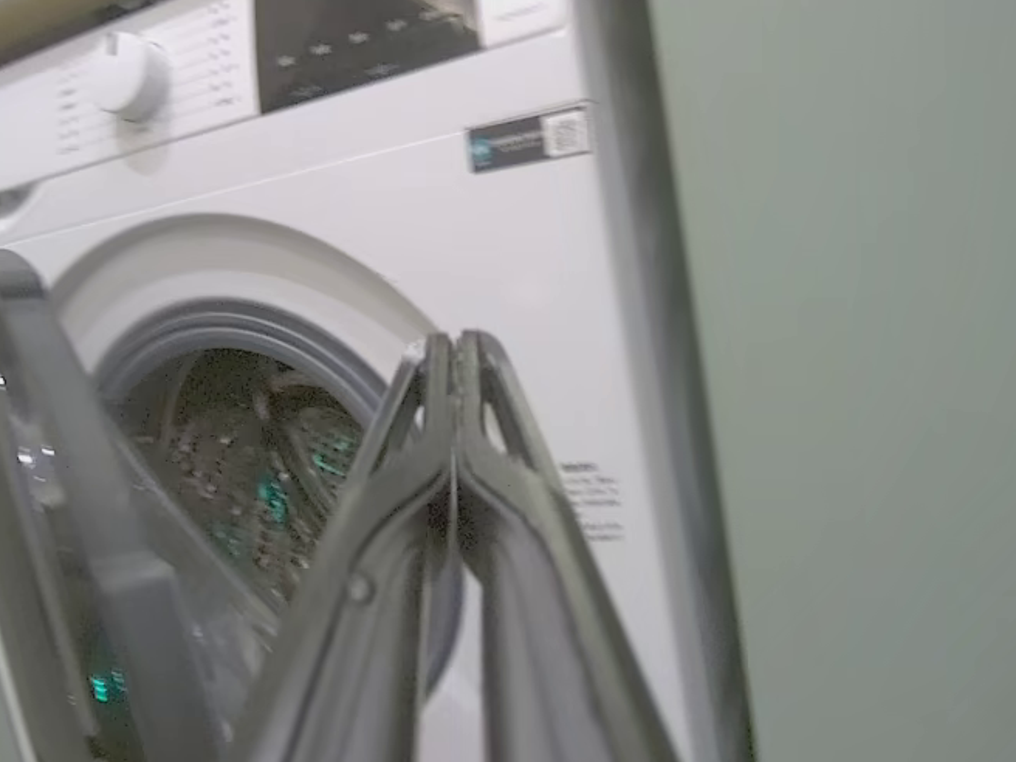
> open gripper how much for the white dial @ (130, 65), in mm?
I'd say 58mm.
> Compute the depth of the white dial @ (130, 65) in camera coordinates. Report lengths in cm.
I'd estimate 50.9cm.
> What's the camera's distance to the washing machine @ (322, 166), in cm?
Roughly 47.0cm.
